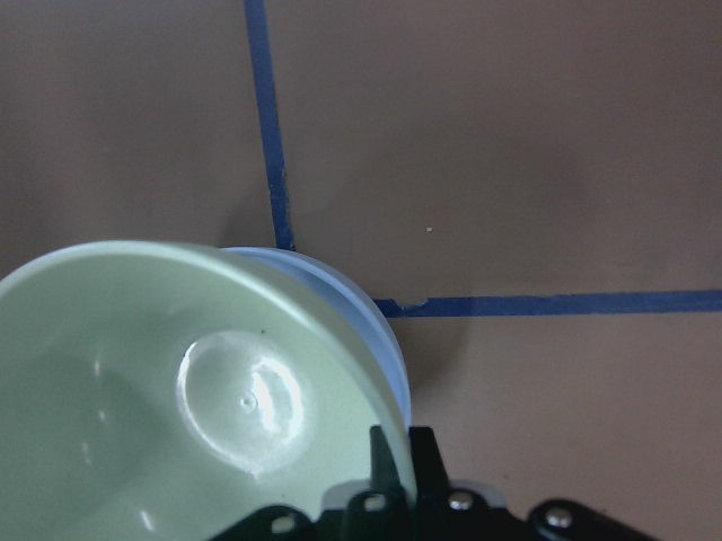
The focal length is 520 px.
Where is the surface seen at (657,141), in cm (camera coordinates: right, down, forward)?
(12.2, -5.4, 21.8)

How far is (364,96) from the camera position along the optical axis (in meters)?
0.24

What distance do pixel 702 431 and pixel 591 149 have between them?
14.1cm

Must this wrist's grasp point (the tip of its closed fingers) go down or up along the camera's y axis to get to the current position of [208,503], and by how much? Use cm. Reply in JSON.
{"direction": "down", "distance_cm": 3.1}

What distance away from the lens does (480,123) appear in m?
0.23

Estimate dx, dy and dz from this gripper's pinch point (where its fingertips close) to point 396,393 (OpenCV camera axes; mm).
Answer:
(3, -1, 79)

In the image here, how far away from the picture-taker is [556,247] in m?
0.24

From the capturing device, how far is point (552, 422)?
258 mm

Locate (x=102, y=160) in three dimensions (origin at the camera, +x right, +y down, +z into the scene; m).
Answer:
(-0.141, -0.059, 0.282)

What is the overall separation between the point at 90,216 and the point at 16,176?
52 mm

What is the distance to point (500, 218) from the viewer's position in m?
0.24

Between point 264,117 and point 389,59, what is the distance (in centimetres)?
6.6

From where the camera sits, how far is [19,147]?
0.959 ft

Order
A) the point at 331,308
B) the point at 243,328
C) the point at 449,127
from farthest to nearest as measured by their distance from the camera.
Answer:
the point at 449,127
the point at 243,328
the point at 331,308

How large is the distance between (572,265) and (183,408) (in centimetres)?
17.7

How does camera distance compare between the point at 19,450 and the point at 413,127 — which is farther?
the point at 413,127

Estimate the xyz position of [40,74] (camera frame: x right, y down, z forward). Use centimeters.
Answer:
(-17.2, -10.4, 27.8)

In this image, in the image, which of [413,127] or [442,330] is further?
[442,330]

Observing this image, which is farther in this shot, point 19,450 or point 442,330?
point 442,330

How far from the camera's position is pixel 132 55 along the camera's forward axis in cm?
26.3

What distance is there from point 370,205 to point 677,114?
0.14 metres

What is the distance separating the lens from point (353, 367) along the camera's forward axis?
15.0cm

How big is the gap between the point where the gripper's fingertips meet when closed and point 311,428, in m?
0.05

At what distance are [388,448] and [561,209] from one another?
0.474ft

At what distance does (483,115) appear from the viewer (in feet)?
0.76

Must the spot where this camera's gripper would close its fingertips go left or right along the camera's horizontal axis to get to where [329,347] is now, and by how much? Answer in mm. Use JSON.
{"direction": "left", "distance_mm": 21}

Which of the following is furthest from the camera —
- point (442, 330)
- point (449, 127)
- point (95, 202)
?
point (95, 202)
